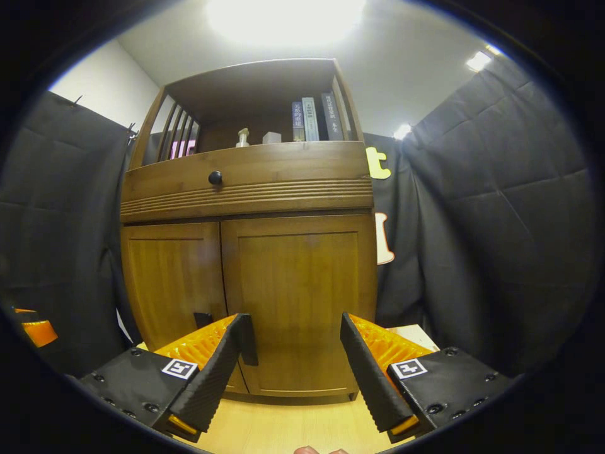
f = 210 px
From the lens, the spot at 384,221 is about 107.1 centimeters away.
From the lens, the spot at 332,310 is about 33.1 centimeters away.
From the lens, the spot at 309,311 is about 33.2 centimeters away.
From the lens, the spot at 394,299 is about 96.4 centimeters away.
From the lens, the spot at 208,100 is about 58.6 centimeters away.
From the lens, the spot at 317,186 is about 34.6 centimeters away.
